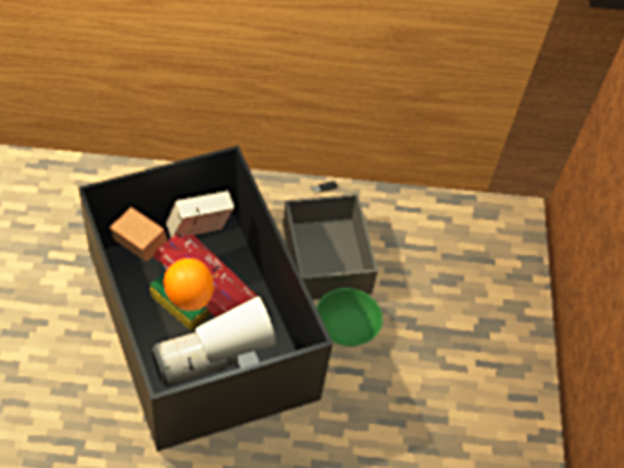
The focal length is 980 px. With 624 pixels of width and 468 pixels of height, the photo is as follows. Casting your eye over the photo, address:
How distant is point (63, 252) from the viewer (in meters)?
1.60

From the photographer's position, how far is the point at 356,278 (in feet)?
5.10

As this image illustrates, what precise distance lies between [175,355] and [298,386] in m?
0.19

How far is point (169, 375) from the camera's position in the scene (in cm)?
142.2

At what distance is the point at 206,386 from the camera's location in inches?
51.17

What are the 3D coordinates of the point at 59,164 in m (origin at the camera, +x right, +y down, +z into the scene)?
(-0.446, -0.124, 1.709)

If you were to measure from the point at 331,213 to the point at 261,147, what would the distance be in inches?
23.78

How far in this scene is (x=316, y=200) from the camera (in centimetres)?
162.9

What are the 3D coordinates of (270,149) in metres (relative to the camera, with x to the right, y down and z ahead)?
(-0.095, -0.191, 2.232)

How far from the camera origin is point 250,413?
142.3cm

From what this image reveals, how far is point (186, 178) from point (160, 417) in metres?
0.41

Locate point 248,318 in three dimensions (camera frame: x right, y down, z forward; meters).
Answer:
(-0.091, 0.120, 1.394)

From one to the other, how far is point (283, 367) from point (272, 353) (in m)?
0.17

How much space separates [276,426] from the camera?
1447 mm

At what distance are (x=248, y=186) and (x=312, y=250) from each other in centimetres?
18.2

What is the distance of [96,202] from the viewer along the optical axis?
1506 millimetres

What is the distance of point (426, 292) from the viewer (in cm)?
161.5
